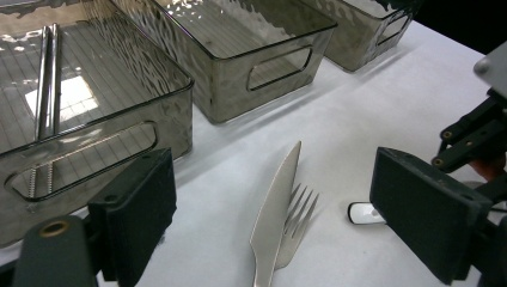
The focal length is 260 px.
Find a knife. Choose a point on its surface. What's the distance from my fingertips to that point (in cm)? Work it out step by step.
Where the fingertips would meet: at (275, 161), depth ≈ 11.4 cm
Knife: at (268, 229), depth ≈ 18.2 cm
Forward = object depth − fingertip depth = 18.2 − 11.4 = 6.8 cm
Right of the fingertips ≈ 0.1 cm
Down from the fingertips ≈ 5.2 cm
Distance = √(forward² + right² + down²) = √(6.8² + 0.1² + 5.2²) = 8.6 cm
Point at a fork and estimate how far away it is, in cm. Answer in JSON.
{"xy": [297, 224], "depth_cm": 20.7}
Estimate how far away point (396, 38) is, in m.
0.395
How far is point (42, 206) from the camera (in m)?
0.160
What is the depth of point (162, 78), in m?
0.220
